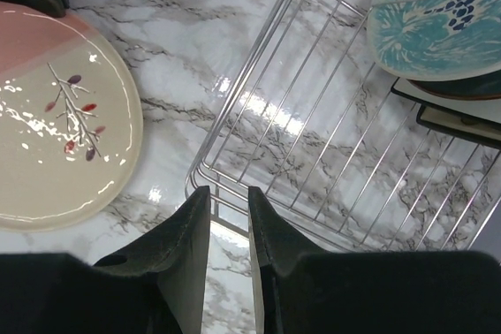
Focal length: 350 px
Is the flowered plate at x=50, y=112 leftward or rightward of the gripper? left
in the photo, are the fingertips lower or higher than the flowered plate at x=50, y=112 lower
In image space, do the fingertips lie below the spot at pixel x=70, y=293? no
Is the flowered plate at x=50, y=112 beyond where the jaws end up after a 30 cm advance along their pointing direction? no
